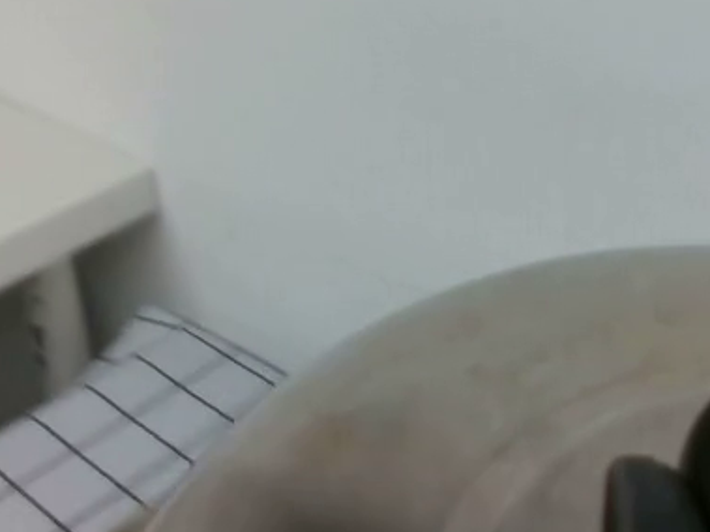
(1) Give me the range from the camera to pixel <699, 34>.
[A] 460 millimeters
[B] 266 millimeters
Solution: A
(2) Let me know the depth of pixel <186, 313>.
[A] 1332 millimeters
[B] 837 millimeters
Solution: B
(3) Say which is more distant from the camera: pixel <340, 289> or pixel <433, 122>.
[A] pixel <340, 289>
[B] pixel <433, 122>
Solution: A
(4) Depth estimate for pixel <4, 212>, please.
[A] 435 millimeters
[B] 740 millimeters
Solution: B
